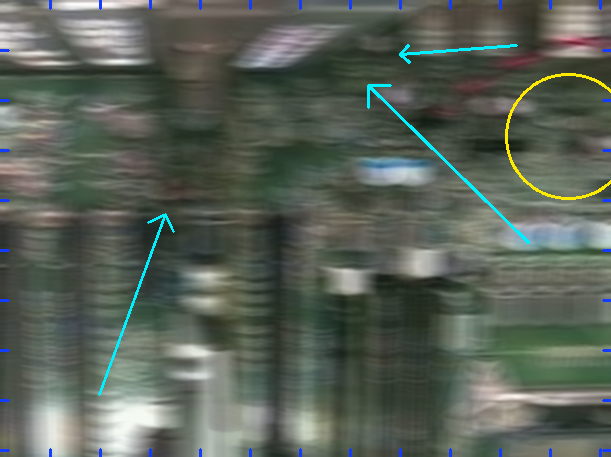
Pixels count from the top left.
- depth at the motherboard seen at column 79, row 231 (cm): 22.6
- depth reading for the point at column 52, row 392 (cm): 23.3
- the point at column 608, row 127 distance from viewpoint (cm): 25.8
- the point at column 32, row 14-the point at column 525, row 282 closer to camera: point at column 32, row 14
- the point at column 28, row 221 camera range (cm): 22.7
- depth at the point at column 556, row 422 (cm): 26.3
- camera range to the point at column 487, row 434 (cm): 26.0
